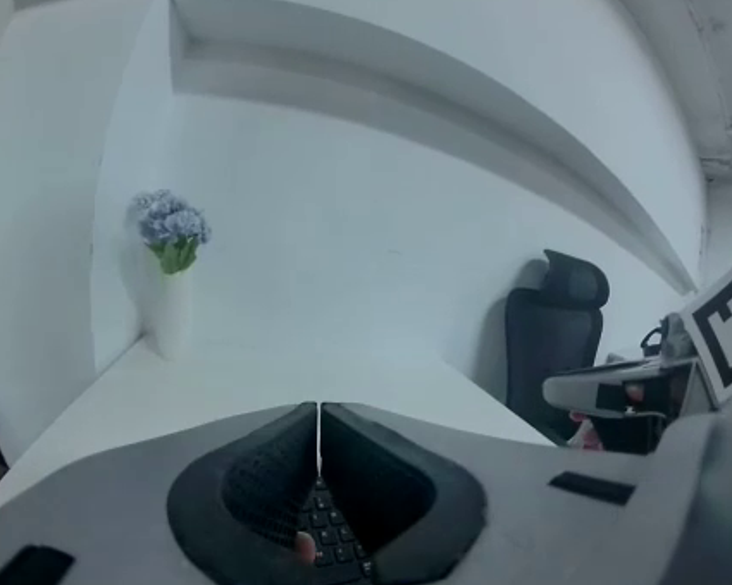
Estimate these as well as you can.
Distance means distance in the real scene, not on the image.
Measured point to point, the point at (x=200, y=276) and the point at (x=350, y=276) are 34 cm apart.
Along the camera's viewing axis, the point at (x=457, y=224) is 69 cm out.
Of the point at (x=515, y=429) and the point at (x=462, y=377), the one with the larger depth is the point at (x=462, y=377).
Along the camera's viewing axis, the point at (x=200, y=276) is 48 cm out.
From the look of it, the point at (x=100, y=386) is 26 cm from the camera.
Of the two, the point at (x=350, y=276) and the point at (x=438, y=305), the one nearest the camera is the point at (x=350, y=276).
